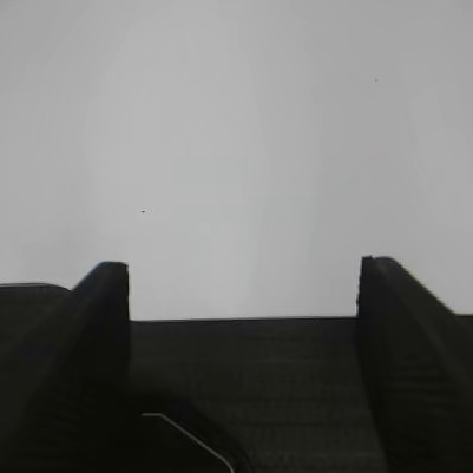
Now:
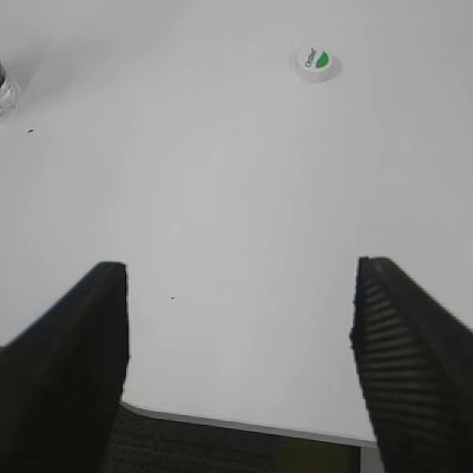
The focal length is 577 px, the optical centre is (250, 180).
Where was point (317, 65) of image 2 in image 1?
out of view
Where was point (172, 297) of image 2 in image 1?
[143, 209]
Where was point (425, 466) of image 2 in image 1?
on the gripper
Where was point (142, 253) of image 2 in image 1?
[105, 168]
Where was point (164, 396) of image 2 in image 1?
[152, 304]
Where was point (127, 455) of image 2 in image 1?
hidden
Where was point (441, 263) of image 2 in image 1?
[406, 130]
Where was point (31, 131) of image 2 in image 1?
out of view
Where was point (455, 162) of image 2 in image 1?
[418, 12]
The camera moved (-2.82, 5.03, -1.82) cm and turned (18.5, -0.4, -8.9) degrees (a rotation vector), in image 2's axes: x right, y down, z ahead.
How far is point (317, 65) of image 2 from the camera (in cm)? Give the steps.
Same point in image 1: out of view, so can't triangulate
Estimated depth ~ 48.0 cm
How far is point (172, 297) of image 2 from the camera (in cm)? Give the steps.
Same point in image 1: (143, 209)
Lens distortion: small
Without the rotation = (143, 209) rotated by (-18.5, 0.4, 8.9) degrees = (122, 386)
Parallax in y = 386 - 297 = 89 px
Pixels from centre = 386 - 180 = 206 px
Depth = (focal length * move down - pixels from centre * move ahead) / parallax = (577 * 5.03 - 206 * (-1.82)) / 89 = (2902.31 - (-374.92)) / 89 = 3277.23 / 89 = 36.8 cm
